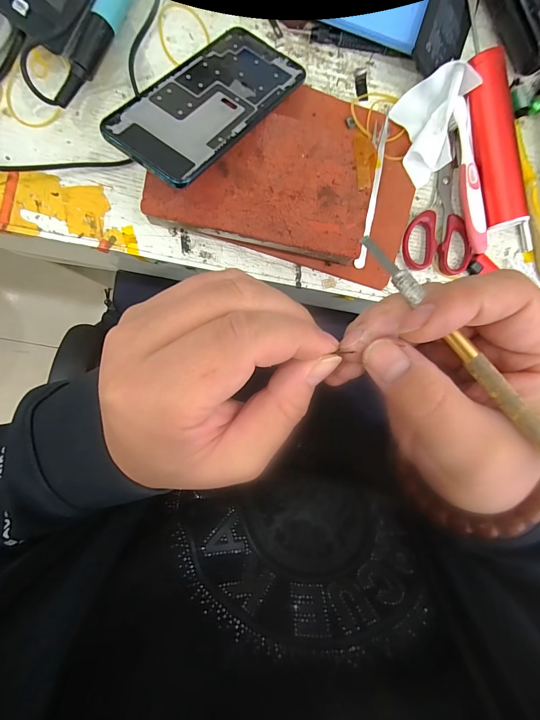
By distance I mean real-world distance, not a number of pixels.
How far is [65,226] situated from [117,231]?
0.139 feet

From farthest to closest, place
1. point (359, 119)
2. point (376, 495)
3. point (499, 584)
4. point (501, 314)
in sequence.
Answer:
point (359, 119)
point (376, 495)
point (499, 584)
point (501, 314)

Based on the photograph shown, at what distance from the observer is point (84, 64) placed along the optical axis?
25.1 cm

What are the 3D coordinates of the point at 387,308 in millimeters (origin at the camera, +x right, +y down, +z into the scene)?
(51, -22, 142)

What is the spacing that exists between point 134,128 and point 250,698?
33.2 centimetres

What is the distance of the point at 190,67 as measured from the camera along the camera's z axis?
25.4cm

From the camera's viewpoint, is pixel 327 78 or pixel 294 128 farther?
pixel 327 78

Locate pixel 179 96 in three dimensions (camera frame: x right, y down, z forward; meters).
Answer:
(-0.067, -0.195, 0.242)

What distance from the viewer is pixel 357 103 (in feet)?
0.96

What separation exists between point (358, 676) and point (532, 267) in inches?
14.48

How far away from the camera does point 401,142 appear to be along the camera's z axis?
29.4 cm

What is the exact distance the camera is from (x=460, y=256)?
31.4cm

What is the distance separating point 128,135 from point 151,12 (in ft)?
0.44

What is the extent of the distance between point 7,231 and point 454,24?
1.373 feet

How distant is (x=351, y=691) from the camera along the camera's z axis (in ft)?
0.48

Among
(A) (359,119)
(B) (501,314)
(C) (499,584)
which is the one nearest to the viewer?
(B) (501,314)

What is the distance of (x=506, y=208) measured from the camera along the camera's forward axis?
0.955ft

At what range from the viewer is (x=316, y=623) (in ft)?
0.56

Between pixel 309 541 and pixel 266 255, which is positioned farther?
pixel 266 255

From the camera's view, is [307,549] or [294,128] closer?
[307,549]

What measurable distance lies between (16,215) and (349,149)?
27.7 centimetres

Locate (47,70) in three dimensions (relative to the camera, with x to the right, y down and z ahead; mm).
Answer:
(-176, -230, 259)

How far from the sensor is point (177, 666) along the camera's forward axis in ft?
0.46
